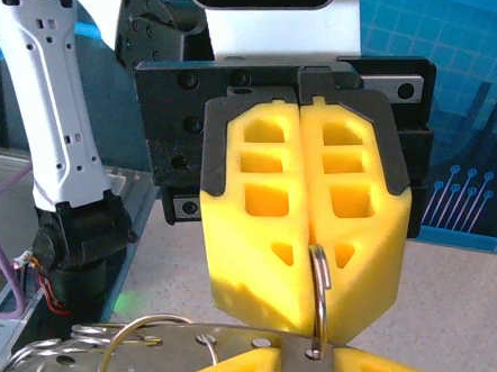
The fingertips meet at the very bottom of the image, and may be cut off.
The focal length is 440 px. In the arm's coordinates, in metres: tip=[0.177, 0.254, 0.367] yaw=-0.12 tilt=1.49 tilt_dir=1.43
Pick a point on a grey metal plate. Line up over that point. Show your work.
Grey metal plate: pixel (234, 344)
Spot straight below the gripper: (307, 369)
Gap right in the picture ~ -0.016 m
Gap up in the picture ~ 0.002 m
Picture right, in the arm's axes = (cos(yaw), sin(yaw)) = (cos(-0.12), sin(-0.12)) = (0.993, -0.120)
Picture up, in the arm's axes = (-sin(yaw), cos(yaw)) = (0.120, 0.993)
Move = gap right * picture right + gap up * picture up = -0.016 * (0.993, -0.120) + 0.002 * (0.120, 0.993) = (-0.016, 0.004) m
Target = tip + move = (0.177, 0.254) + (-0.016, 0.004) = (0.161, 0.258) m
Length of the move = sqrt((-0.016)**2 + 0.004**2) = 0.016 m
Lined up already (within 0.02 m)? 0.016 < 0.02, so yes
